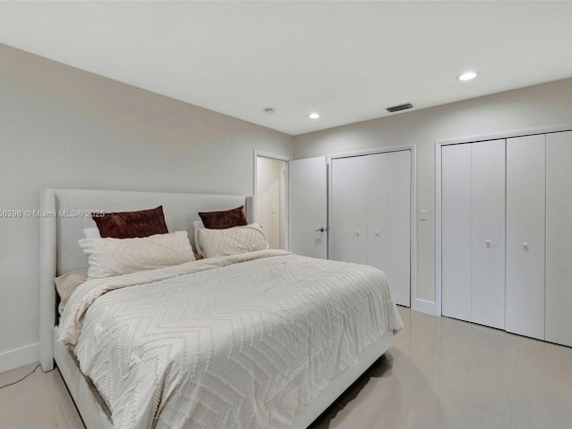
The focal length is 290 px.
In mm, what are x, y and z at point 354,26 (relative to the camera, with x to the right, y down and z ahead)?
(443, -1195, 1804)

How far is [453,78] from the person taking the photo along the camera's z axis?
2.47 m

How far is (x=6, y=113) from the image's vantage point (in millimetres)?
2170

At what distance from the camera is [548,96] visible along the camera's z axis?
2.51m

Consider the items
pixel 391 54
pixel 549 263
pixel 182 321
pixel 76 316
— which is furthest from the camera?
pixel 549 263

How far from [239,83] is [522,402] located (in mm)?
3206

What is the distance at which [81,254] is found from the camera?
2.40 metres

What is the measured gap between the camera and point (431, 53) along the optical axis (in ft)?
6.85

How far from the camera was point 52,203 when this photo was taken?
7.34 feet

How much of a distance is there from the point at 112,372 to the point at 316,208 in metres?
3.31

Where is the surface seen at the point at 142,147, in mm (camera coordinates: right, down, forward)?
(-1402, -658, 2880)

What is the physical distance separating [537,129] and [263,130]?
10.2ft

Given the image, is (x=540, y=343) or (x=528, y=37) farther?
(x=540, y=343)

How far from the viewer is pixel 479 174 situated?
2.88 m

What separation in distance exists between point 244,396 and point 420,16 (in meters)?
2.21

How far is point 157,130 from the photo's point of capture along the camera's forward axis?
118 inches

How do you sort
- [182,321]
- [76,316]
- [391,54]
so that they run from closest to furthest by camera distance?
1. [182,321]
2. [76,316]
3. [391,54]

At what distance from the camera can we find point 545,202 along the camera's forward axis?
251 cm

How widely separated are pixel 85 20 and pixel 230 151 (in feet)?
6.45

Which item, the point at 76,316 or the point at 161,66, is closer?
the point at 76,316

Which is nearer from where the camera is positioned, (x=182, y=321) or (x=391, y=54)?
(x=182, y=321)

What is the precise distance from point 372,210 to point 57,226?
10.6 feet

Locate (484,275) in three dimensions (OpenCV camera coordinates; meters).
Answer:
(2.06, 0.63, 2.87)
